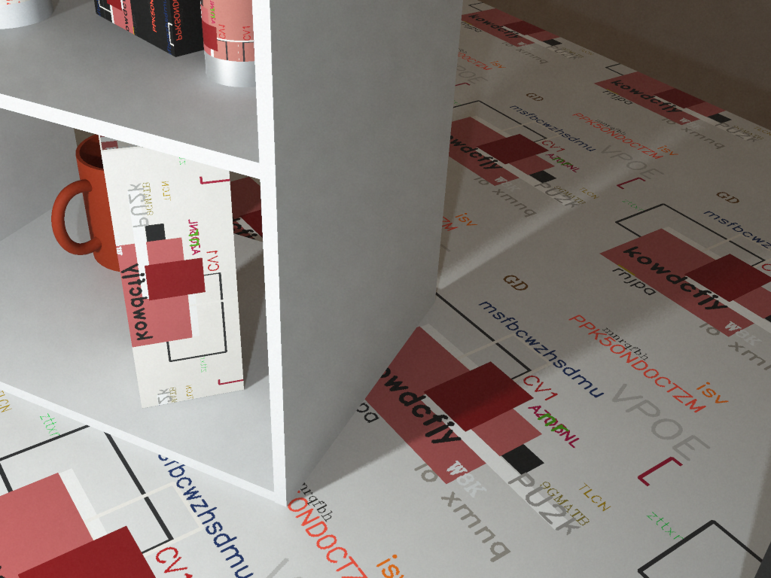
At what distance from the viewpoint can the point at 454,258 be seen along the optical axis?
2.649 feet

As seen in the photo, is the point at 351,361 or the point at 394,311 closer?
the point at 351,361

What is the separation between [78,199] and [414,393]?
40.3 centimetres

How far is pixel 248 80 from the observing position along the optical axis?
499 mm

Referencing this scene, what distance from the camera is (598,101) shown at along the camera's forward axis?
111.2cm

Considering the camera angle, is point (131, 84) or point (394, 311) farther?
point (394, 311)

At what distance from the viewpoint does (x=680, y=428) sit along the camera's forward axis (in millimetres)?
639

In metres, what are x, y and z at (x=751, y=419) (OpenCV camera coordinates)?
(0.268, 0.096, 0.650)

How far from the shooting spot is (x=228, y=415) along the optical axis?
0.62m

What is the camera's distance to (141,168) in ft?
1.70

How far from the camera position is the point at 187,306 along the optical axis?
582 millimetres

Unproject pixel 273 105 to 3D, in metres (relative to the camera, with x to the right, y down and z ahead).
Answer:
(-0.051, -0.084, 0.406)

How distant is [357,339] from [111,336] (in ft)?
0.69

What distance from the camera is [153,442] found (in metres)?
0.59

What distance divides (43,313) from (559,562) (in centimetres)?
43.6

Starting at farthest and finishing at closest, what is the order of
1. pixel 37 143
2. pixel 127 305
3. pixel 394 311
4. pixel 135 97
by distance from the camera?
pixel 37 143, pixel 394 311, pixel 127 305, pixel 135 97

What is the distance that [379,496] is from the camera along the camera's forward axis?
57.5 centimetres

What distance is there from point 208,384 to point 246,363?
0.147 feet

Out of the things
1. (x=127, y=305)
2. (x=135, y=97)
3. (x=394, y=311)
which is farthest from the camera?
(x=394, y=311)

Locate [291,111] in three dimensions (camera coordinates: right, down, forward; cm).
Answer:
(-4.5, -8.5, 42.4)

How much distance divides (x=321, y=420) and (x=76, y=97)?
0.25 meters

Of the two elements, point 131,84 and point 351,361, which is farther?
point 351,361

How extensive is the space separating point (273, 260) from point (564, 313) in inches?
14.11
